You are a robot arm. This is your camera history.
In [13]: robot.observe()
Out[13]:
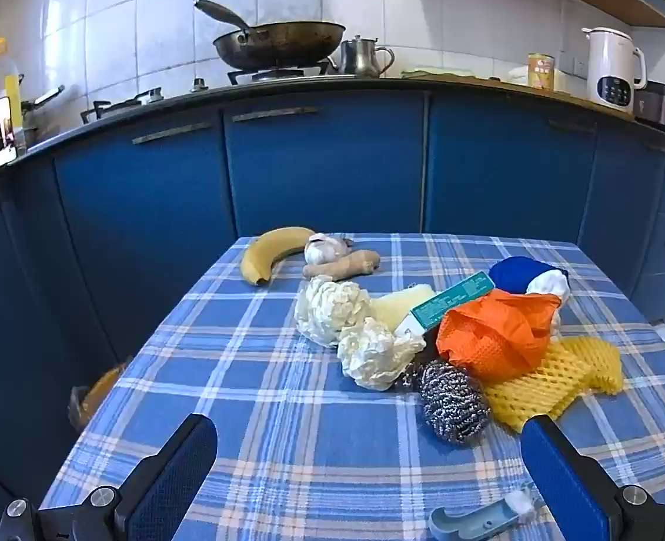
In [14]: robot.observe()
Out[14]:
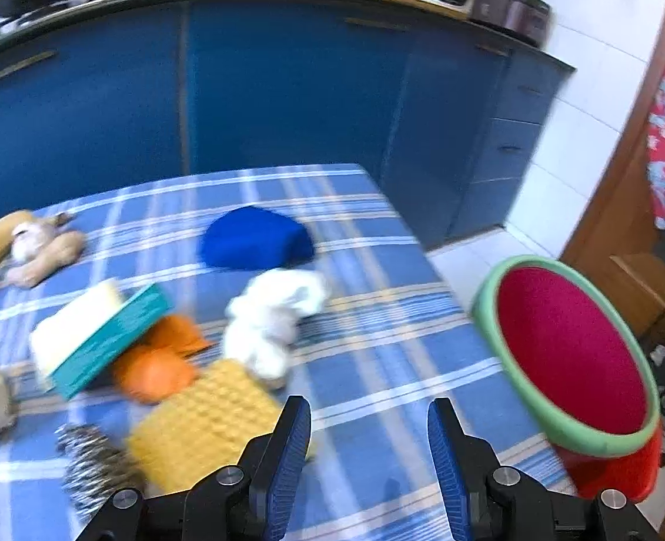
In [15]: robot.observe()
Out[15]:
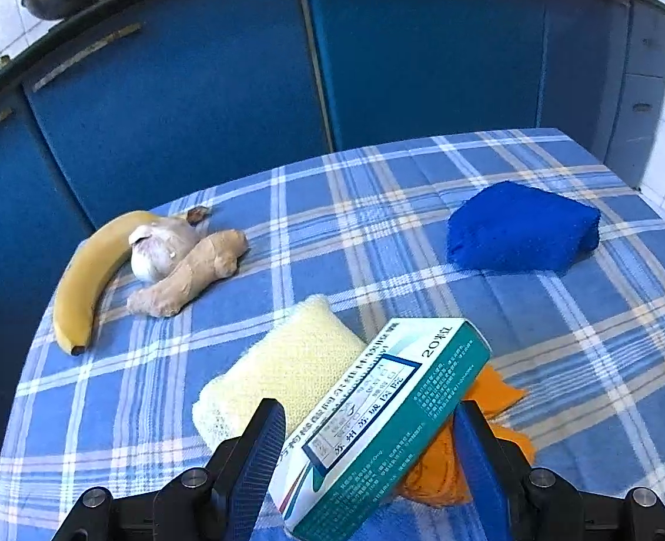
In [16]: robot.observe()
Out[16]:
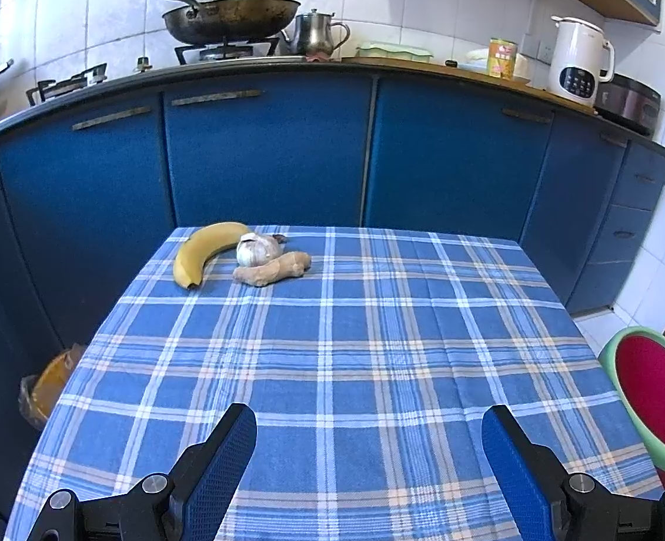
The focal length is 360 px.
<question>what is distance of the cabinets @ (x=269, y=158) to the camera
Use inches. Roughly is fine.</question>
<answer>Looks like 25 in.</answer>
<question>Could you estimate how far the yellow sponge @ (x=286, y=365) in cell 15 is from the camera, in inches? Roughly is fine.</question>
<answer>Its depth is about 6 in.</answer>
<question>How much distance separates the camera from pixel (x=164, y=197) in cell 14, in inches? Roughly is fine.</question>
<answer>15 in or so.</answer>
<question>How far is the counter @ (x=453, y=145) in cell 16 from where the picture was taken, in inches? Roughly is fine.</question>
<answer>28 in from the camera.</answer>
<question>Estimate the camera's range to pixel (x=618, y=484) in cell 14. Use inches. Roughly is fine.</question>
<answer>Somewhere near 10 in.</answer>
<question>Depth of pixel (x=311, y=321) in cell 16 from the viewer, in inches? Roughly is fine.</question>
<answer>The depth is 14 in.</answer>
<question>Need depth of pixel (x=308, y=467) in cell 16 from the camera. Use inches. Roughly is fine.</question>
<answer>Approximately 9 in.</answer>
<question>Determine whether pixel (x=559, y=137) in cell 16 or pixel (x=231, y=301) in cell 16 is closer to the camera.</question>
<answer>Pixel (x=231, y=301) in cell 16 is closer to the camera.</answer>
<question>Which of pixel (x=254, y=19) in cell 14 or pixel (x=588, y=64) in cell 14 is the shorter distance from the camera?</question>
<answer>Pixel (x=254, y=19) in cell 14 sits closer.</answer>
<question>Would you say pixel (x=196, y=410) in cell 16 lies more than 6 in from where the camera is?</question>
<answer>Yes</answer>
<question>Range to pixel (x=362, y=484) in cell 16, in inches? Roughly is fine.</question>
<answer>9 in or so.</answer>
